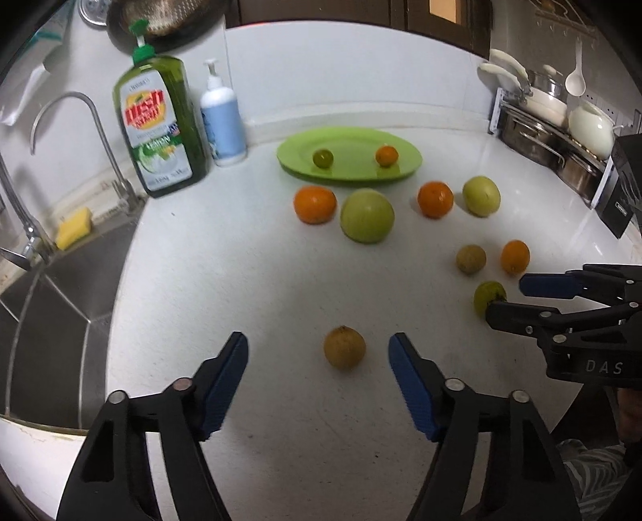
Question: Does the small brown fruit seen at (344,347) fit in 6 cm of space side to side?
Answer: yes

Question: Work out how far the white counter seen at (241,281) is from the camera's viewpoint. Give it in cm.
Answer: 20.3 cm

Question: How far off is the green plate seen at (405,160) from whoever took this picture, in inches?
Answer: 12.6 in

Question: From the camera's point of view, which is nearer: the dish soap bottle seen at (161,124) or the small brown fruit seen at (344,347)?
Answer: the small brown fruit

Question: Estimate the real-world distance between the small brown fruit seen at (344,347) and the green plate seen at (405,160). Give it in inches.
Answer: 11.7 in

